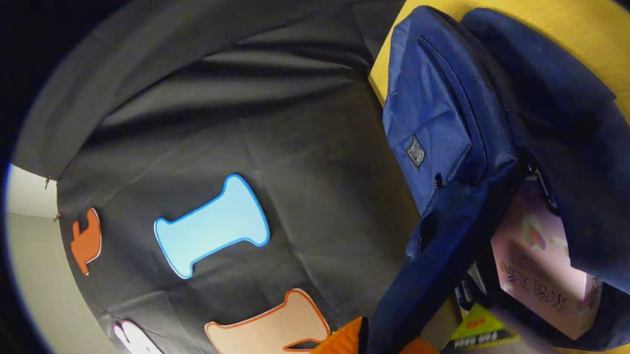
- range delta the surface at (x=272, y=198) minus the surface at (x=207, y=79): -84 millimeters
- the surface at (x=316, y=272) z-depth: 483 millimeters
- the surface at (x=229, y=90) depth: 591 millimeters
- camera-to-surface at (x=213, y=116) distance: 585 millimeters
